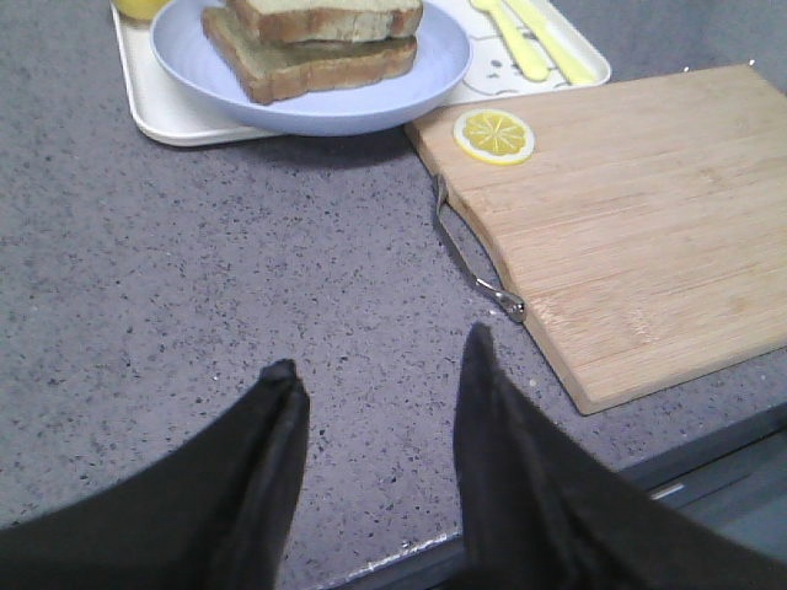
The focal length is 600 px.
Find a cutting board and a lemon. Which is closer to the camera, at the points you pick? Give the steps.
Cutting board: pixel (637, 232), depth ~ 37.7 cm
Lemon: pixel (490, 134), depth ~ 41.7 cm
Compare the depths: 37.7 < 41.7
Closer: cutting board
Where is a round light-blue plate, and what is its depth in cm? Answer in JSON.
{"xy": [422, 85], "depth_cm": 45.1}
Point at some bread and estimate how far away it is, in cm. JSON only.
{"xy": [288, 21], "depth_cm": 37.2}
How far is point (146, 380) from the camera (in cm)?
29.0
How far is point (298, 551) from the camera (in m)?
0.25
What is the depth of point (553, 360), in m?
0.32
